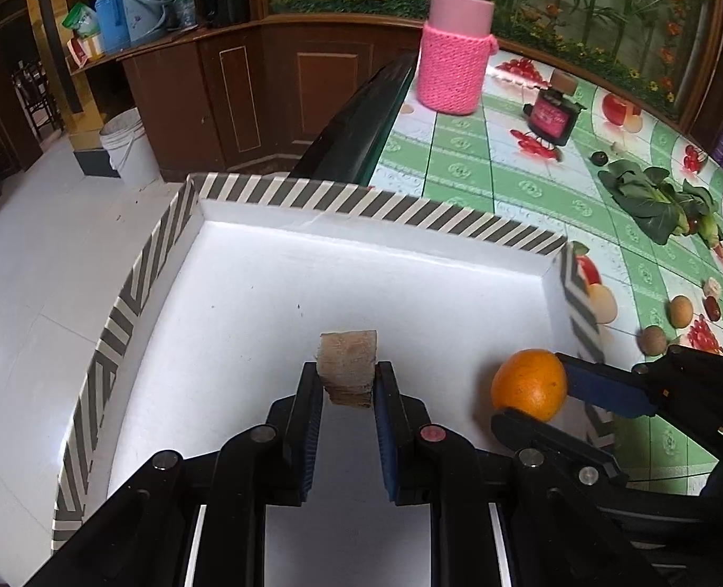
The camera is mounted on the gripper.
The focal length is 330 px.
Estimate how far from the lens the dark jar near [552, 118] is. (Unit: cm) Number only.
29.1
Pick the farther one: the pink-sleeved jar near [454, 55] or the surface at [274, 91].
surface at [274, 91]
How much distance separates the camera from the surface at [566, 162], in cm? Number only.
29.3
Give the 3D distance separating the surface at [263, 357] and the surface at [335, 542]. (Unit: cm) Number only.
9.0
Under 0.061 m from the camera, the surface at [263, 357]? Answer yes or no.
no
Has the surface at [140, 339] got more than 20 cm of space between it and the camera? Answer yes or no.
no
